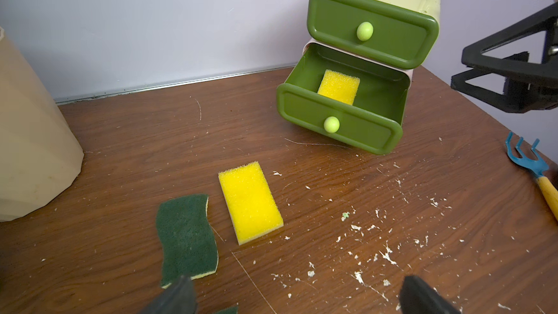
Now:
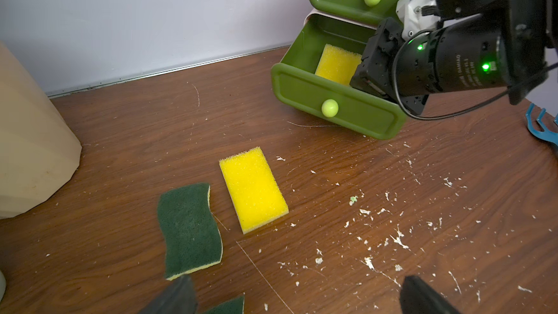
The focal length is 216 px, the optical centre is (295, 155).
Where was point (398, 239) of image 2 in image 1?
[386, 255]
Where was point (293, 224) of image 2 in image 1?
[287, 237]
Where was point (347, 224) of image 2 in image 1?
[339, 238]
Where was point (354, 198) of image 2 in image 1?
[346, 214]
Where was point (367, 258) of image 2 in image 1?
[357, 273]
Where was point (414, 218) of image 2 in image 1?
[402, 236]
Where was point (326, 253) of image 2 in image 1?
[318, 267]
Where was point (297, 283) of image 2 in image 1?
[289, 295]
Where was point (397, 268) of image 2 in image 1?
[385, 283]
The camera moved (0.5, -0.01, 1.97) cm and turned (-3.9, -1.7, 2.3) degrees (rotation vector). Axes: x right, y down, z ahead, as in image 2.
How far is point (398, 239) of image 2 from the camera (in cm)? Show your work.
In image 1: (386, 255)
Lens distortion: small, but non-square pixels can throw off triangulation
Estimated depth ≈ 31.2 cm
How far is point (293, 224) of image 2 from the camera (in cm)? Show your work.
In image 1: (287, 237)
Lens distortion: small, but non-square pixels can throw off triangulation
Estimated depth ≈ 31.5 cm
